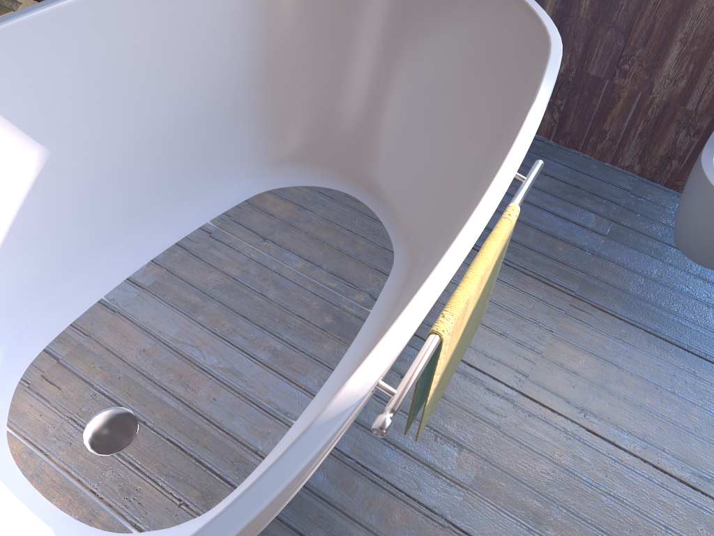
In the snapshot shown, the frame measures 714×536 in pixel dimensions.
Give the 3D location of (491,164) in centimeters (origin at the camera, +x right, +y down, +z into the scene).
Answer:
(32, -24, 146)

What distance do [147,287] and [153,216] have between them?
23 centimetres

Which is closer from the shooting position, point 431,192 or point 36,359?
point 36,359

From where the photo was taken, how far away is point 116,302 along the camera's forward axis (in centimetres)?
168

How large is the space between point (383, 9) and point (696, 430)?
1.46 metres

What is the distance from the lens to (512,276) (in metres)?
1.83

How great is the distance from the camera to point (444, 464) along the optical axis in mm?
1425

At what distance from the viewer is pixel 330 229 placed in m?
1.92

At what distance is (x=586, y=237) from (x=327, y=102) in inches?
36.9

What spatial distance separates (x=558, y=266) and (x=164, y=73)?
127 cm

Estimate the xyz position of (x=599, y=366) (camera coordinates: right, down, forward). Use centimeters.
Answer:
(64, 26, 164)

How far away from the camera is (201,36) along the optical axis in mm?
1754

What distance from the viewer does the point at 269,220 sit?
1.93m

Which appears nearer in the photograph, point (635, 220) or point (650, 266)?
point (650, 266)

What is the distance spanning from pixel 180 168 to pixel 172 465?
2.89 feet

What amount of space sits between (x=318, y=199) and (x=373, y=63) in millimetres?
463

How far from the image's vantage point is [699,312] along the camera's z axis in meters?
1.78

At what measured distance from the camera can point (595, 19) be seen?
1.96m

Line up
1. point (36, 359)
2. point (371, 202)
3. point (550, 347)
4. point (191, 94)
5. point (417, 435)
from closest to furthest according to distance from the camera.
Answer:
point (417, 435) < point (36, 359) < point (550, 347) < point (191, 94) < point (371, 202)

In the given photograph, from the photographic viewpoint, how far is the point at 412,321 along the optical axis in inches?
34.4

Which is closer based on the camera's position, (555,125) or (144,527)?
(144,527)

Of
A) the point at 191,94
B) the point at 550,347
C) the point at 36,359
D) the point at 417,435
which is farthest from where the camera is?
the point at 191,94

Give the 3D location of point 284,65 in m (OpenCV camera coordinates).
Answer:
(-0.23, -0.64, 1.95)
